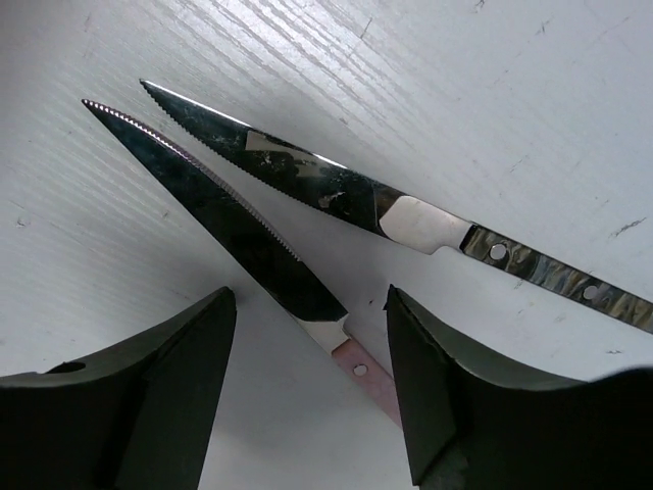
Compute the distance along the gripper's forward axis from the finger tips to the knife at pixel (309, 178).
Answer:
2.5 centimeters
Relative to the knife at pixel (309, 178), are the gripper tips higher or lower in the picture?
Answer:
lower
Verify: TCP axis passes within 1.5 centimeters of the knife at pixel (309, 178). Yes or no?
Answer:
no
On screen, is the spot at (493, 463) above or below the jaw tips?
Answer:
below
